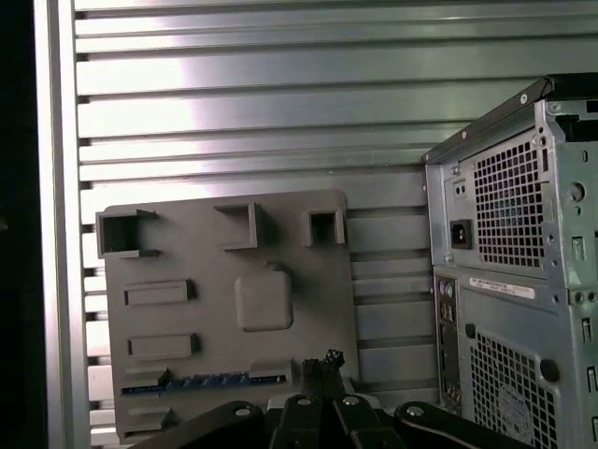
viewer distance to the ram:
30.8 centimeters
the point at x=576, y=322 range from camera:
16.9 centimeters
